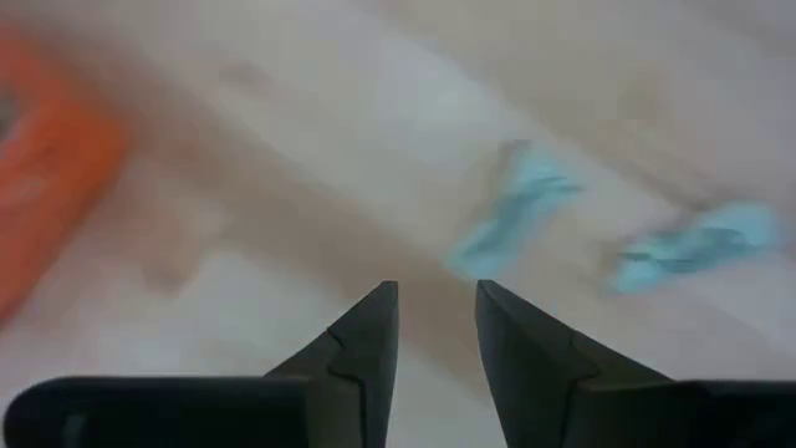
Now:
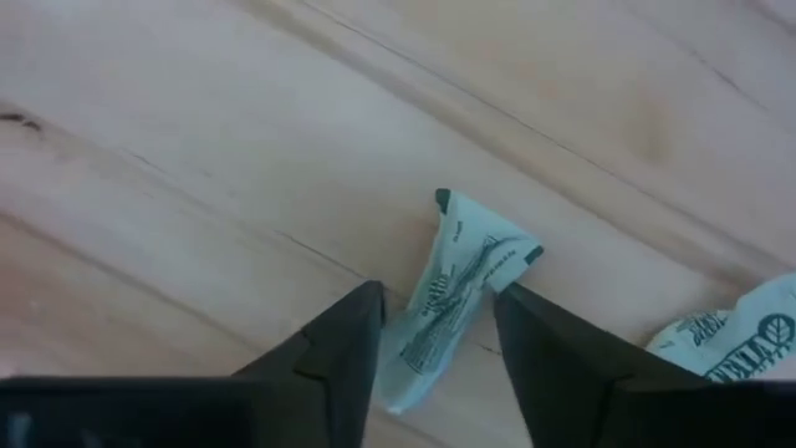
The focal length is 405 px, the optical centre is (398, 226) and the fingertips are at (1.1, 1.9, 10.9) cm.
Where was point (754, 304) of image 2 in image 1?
[714, 223]
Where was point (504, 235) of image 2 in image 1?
[551, 175]
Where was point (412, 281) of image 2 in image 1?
[487, 200]
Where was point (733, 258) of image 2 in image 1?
[698, 191]
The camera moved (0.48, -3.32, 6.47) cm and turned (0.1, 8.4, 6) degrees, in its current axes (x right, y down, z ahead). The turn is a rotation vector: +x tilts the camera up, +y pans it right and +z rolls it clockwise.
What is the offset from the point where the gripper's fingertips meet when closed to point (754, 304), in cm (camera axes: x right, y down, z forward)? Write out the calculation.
Match in image 1: (714, 223)
Lens distortion: small
Without the rotation = (714, 223) rotated by (-0.1, -8.4, -6) degrees = (626, 197)
Disparity in x = 626 − 754 = -128 px
Pixels from centre = 626 − 398 = 228 px
Depth = (focal length × move right − pixels from centre × move ahead) ÷ disparity = (405 × 0.48 − 228 × 6.47) ÷ (-128) = (194.4 − 1475.16) ÷ (-128) = -1280.76 ÷ (-128) = 10.0 cm
Right of the camera = (x − centre x) × depth ÷ focal length = (754 − 398) × 10.0 ÷ 405 = 8.8 cm
Down from the camera = (y − centre y) × depth ÷ focal length = (304 − 226) × 10.0 ÷ 405 = 1.9 cm
From the fingertips = (right, down, depth) − fingertips = (8.8, 1.9, 10.0) − (1.1, 1.9, 10.9) = (7.7, 0.0, -0.9) cm
Between the fingers? no
